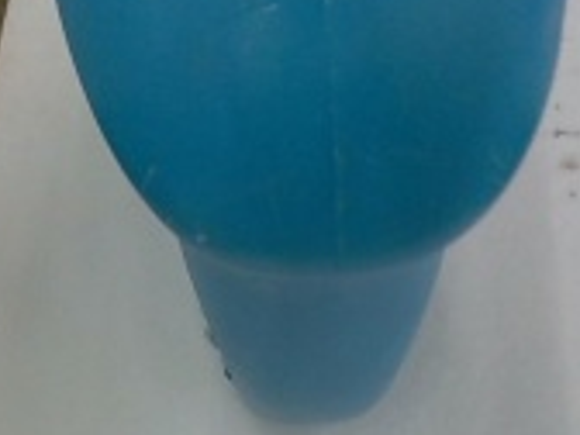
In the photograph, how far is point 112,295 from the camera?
0.218 m

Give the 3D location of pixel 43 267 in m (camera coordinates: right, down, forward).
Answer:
(-0.073, 0.015, 0.221)

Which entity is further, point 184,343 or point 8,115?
point 8,115

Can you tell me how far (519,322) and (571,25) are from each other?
102mm

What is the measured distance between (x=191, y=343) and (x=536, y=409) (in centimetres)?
9.3

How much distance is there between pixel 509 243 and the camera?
0.728 ft

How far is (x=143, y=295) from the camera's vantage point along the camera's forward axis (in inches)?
8.56

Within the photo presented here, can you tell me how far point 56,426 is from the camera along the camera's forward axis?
205mm

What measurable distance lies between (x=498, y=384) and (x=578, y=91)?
96 millimetres

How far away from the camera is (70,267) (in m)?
0.220

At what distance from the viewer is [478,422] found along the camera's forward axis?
0.205 m

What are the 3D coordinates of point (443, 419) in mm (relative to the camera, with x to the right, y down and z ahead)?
(40, 52, 205)

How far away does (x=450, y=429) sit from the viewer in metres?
0.204

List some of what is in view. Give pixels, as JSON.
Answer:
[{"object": "bottle", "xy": [305, 18]}]

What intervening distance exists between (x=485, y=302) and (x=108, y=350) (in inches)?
4.17

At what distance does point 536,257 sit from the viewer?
0.724ft

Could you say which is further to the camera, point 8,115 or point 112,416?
point 8,115

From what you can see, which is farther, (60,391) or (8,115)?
(8,115)
